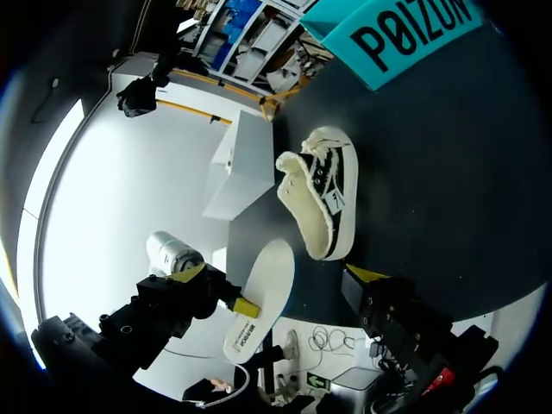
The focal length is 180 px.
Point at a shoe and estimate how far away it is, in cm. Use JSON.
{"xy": [316, 190], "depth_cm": 25.7}
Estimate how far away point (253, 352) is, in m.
0.225
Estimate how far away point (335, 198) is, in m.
0.275
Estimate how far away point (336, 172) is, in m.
0.287
